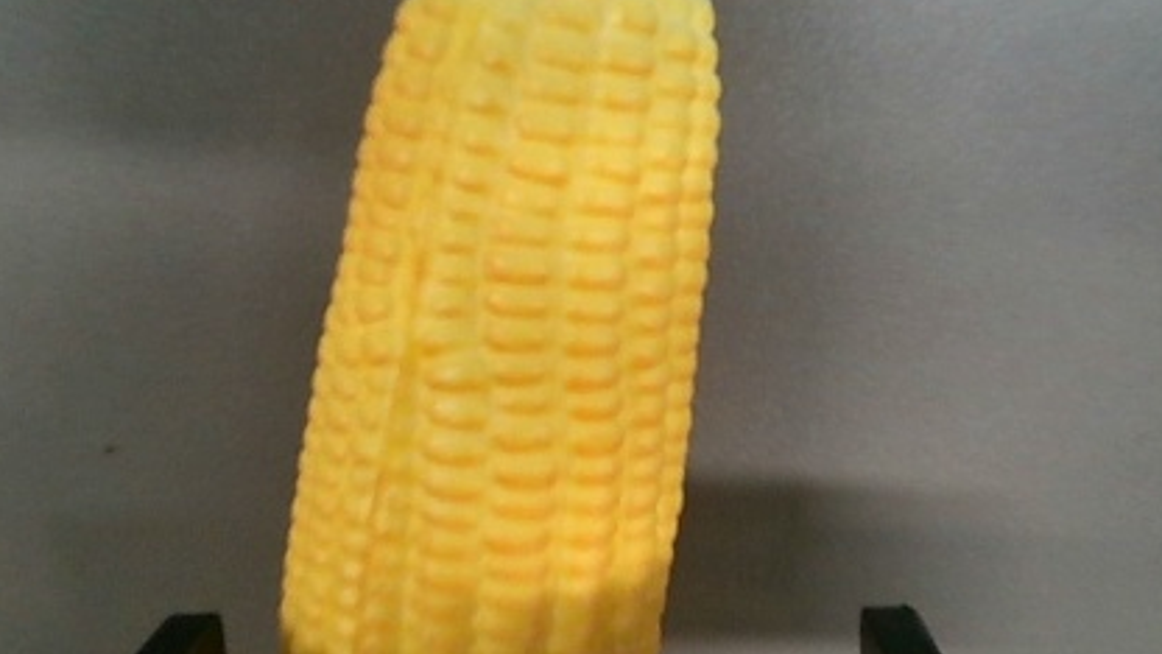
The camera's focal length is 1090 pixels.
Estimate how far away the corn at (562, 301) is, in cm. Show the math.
Physical span ≈ 4.1 cm
Endpoints: (338, 272), (695, 319)
Span in pixels = √((695 - 338)² + (319 - 272)²) = 360 px
Depth = focal length · physical span / span in pixels = 1090 · 4.1 / 360 = 12.4 cm
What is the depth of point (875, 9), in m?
0.143
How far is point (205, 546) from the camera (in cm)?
16.6
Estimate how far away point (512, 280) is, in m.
0.115
